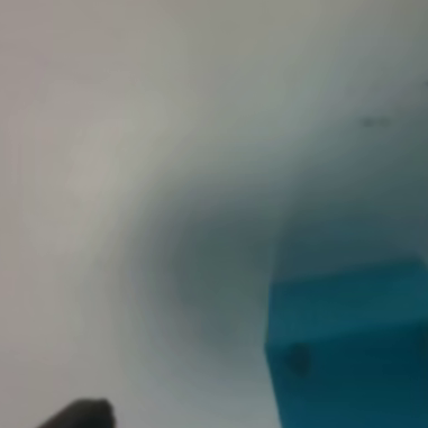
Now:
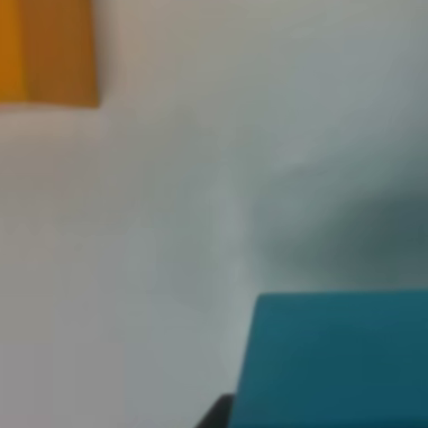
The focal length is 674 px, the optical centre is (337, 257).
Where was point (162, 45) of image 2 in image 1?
out of view
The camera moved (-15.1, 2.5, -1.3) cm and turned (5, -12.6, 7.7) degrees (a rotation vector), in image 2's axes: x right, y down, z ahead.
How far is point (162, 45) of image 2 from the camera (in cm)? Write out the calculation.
Match in image 1: out of view, so can't triangulate
Depth by eye ~ 20.5 cm
